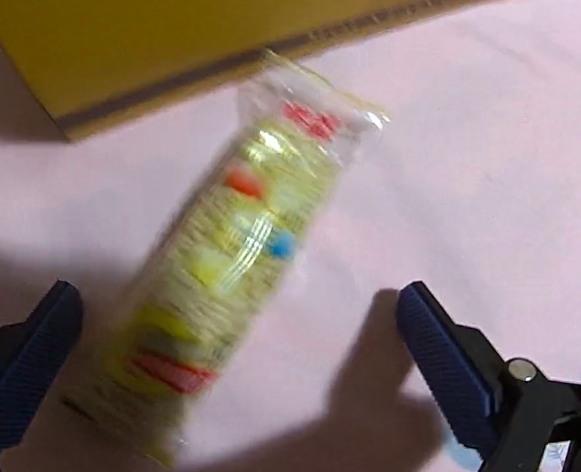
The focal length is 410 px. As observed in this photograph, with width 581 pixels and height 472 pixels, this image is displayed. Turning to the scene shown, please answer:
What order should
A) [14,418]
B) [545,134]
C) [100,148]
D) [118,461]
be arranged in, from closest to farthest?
[14,418], [118,461], [100,148], [545,134]

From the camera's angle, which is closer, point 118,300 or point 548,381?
point 548,381

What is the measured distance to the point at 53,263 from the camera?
0.344 feet

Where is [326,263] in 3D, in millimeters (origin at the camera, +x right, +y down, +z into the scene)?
(10, 8, 116)

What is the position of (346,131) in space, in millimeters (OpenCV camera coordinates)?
(17, -30, 114)

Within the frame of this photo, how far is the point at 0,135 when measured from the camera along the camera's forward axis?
0.365 ft

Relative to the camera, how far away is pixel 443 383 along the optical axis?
0.291ft

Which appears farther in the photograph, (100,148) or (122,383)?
(100,148)

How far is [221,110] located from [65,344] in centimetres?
8.5

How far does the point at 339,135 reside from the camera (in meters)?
0.11

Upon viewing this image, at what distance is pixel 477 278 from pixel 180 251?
92 millimetres

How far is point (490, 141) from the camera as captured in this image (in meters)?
0.14

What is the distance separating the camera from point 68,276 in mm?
105

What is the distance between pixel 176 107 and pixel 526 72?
0.15 m

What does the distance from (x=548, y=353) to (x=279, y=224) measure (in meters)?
0.11

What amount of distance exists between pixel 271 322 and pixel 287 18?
8.7 centimetres

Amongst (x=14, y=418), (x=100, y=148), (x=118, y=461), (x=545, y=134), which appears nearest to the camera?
(x=14, y=418)

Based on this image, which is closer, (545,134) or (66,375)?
(66,375)

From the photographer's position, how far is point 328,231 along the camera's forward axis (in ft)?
0.39

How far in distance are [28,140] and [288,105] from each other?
0.09 m

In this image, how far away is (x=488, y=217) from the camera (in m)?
0.13

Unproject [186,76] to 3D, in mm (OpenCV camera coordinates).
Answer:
(-30, -47, 110)

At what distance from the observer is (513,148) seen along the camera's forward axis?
0.14m
